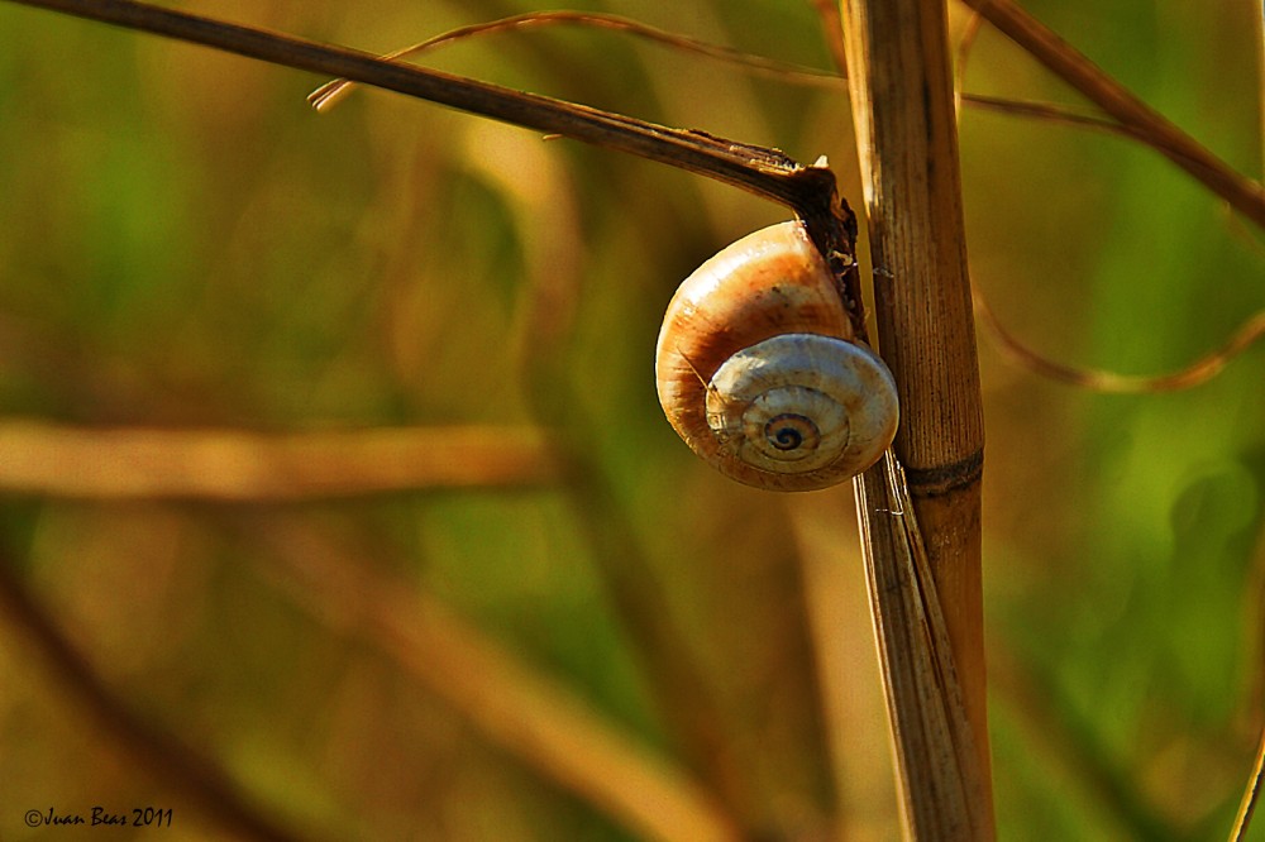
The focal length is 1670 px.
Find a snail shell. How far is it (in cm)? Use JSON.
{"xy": [772, 368], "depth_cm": 9.4}
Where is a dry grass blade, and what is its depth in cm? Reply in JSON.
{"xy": [596, 23], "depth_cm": 8.9}
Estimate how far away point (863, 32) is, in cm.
7.7
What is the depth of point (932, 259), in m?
0.08
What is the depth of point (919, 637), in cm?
8.4
